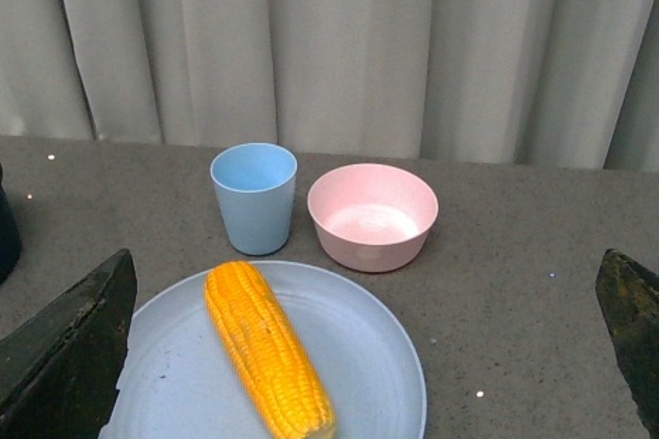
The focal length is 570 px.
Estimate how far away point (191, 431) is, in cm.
36.9
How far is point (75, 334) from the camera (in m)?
0.077
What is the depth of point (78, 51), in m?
0.626
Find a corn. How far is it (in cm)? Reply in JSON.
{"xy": [266, 350], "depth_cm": 37.3}
